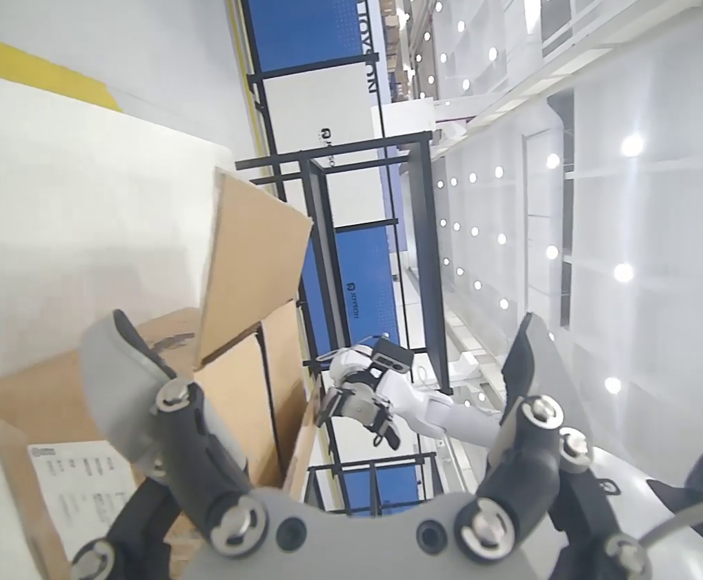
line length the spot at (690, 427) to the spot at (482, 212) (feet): 13
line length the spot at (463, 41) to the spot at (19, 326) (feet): 21
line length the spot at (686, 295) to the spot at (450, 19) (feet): 16
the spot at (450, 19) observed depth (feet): 16
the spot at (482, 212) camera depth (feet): 19
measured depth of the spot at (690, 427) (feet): 10
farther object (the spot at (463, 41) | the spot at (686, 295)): spot at (463, 41)
